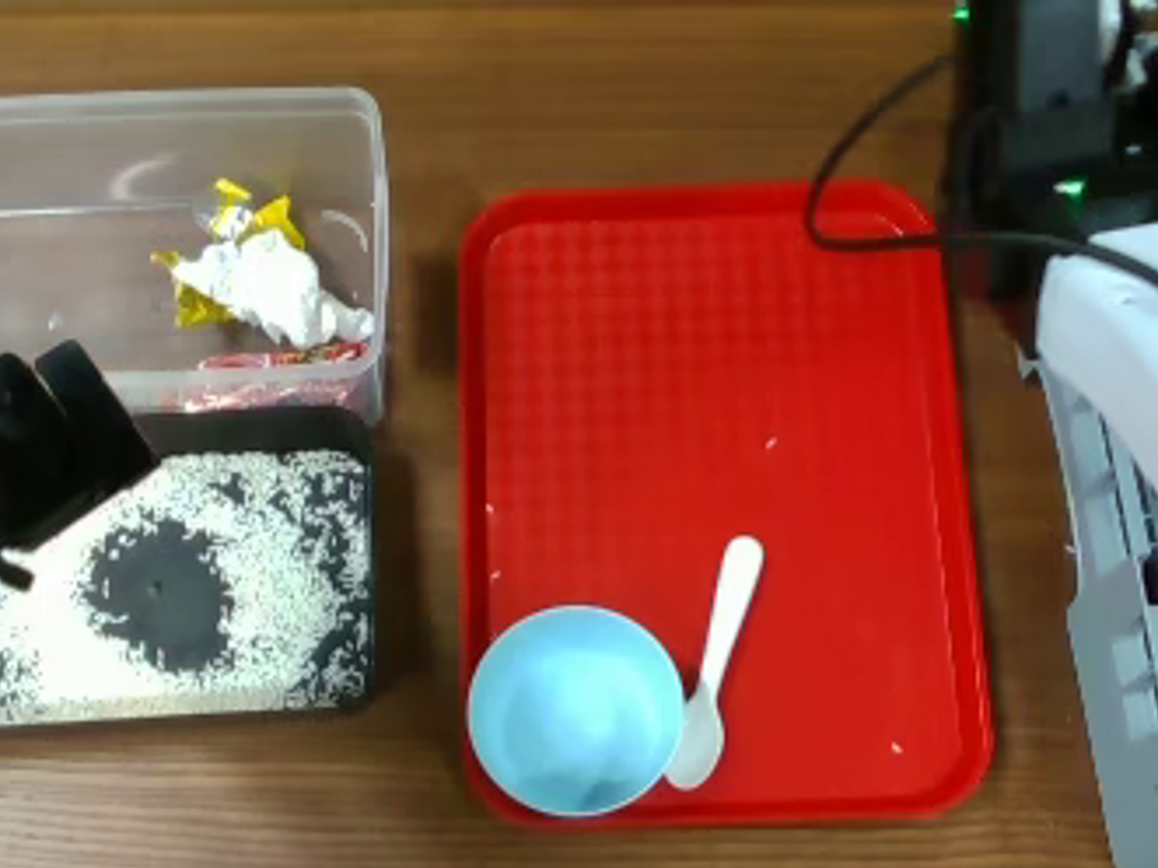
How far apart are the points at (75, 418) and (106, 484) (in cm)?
3.1
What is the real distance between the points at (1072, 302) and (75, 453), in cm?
40.2
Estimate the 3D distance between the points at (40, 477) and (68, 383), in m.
0.052
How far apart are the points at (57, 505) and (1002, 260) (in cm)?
39.8
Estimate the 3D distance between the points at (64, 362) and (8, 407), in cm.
3.9
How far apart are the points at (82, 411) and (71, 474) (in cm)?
3.6
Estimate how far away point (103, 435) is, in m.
0.672
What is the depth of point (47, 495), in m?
0.649
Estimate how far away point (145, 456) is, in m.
0.672
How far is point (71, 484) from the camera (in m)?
0.650
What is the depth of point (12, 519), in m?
0.648
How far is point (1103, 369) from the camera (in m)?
0.612
